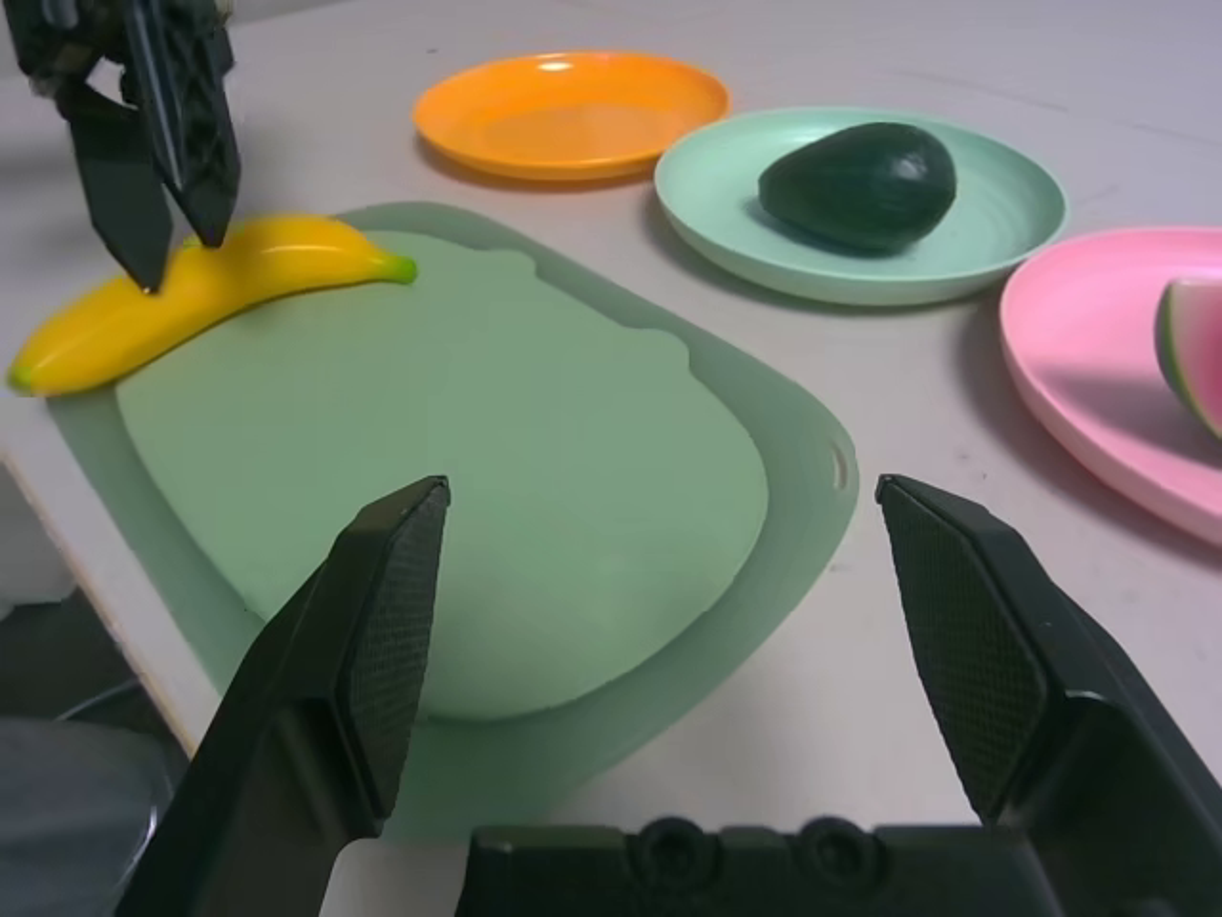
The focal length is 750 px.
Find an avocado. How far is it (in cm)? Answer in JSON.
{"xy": [867, 190], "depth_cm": 32.7}
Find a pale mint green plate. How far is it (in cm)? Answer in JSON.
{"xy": [1012, 209], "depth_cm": 36.6}
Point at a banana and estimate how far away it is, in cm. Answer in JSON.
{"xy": [117, 329], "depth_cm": 29.6}
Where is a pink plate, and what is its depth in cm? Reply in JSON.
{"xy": [1079, 306], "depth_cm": 30.5}
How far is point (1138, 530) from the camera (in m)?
0.232
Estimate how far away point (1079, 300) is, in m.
0.306
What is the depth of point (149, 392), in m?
0.294
